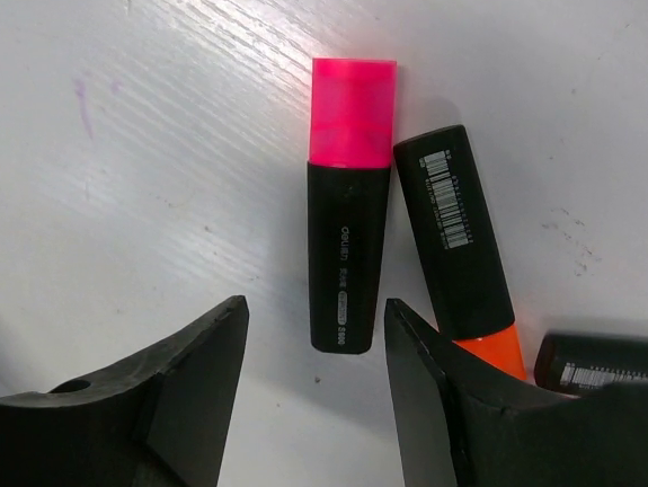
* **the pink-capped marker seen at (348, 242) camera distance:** 0.15 m
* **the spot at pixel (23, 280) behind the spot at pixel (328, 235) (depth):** 0.03 m
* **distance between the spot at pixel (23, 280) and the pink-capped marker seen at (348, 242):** 0.14 m
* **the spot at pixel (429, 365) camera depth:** 0.09 m
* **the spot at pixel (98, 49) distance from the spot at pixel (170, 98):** 0.03 m
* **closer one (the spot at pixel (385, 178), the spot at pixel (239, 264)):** the spot at pixel (385, 178)
